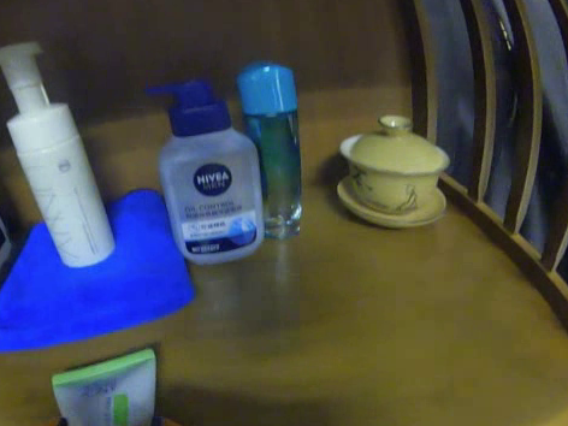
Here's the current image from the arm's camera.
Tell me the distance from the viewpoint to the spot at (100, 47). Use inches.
10.6 inches.
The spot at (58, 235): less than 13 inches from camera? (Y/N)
Y.
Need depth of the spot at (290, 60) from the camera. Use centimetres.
31.6 centimetres.
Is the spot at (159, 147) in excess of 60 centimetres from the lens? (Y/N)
N.
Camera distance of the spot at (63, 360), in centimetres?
18.1 centimetres.
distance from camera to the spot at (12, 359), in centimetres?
17.7 centimetres.
